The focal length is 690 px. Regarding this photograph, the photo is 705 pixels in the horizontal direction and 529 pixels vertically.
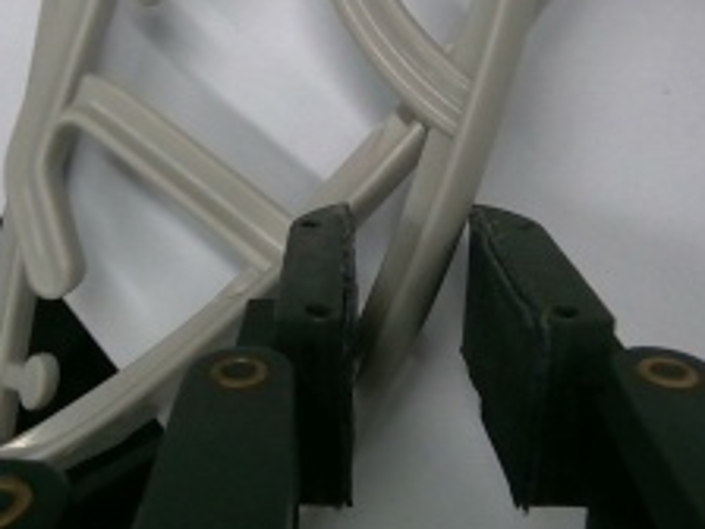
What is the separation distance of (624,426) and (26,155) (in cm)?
10.3

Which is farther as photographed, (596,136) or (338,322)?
(596,136)

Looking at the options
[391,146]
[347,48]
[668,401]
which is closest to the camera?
[668,401]

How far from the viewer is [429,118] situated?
0.310 feet

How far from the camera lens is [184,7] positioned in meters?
0.138

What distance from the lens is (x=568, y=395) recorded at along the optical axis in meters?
0.072

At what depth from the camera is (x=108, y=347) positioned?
0.434ft

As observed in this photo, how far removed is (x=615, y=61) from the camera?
0.385ft

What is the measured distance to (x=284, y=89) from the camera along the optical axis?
13.1 cm

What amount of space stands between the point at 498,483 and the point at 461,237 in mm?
44

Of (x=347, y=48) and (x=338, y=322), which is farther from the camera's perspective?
(x=347, y=48)

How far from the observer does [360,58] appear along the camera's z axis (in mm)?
128

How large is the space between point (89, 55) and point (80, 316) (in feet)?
0.158

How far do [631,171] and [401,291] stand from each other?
4.9cm

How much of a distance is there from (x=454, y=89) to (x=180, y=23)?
0.071 m

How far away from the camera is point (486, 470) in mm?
114

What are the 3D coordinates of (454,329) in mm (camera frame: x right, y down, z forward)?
(15, 9, 102)

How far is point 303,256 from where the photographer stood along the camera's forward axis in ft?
0.276

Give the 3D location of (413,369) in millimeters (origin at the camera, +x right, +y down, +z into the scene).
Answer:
(10, 17, 110)

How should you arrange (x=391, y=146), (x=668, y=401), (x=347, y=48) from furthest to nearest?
(x=347, y=48) → (x=391, y=146) → (x=668, y=401)

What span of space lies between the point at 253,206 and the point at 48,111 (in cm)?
4.5

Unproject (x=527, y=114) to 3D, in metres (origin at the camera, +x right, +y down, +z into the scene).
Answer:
(0.031, -0.027, 0.120)

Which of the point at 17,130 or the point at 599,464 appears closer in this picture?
the point at 599,464
